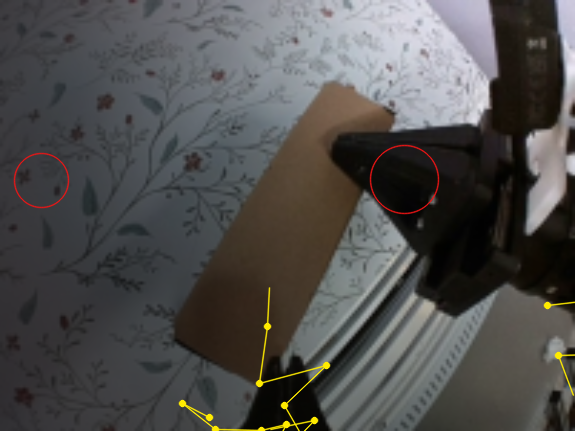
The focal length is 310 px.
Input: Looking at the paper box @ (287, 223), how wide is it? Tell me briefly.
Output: Best guess: 53 mm.
